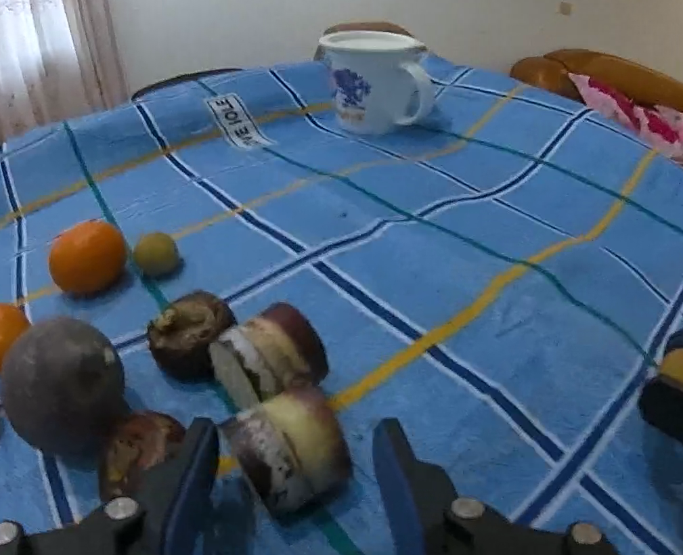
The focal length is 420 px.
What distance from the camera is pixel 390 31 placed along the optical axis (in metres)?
1.310

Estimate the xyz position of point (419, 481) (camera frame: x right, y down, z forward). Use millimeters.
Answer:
(19, 45, 84)

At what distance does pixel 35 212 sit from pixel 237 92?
0.239 meters

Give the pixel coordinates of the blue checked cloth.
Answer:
(443, 269)

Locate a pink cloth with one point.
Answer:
(646, 113)

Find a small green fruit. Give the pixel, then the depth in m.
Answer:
[156, 254], 0.207 m

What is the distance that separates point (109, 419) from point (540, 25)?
9.912 ft

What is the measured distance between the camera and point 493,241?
0.747 feet

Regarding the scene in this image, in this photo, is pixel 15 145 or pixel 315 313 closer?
pixel 315 313

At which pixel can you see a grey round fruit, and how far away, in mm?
(63, 387), 105 mm

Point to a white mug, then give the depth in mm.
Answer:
(375, 82), 363 mm

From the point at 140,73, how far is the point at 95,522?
2681 mm

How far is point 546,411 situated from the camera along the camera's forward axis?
0.139m

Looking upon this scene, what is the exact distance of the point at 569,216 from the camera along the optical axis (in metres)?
0.266

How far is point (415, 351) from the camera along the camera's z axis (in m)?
0.165

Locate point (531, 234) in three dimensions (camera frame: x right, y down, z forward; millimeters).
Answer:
(119, -29, 240)

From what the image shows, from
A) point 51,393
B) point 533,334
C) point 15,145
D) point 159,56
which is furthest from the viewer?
point 159,56

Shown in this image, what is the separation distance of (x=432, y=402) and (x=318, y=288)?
3.14 inches

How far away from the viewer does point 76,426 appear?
0.355 ft

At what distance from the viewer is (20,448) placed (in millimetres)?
121

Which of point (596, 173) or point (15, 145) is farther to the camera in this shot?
point (15, 145)

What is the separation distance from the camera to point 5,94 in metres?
1.092

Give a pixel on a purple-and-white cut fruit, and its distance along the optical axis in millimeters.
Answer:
(290, 455), 98 millimeters
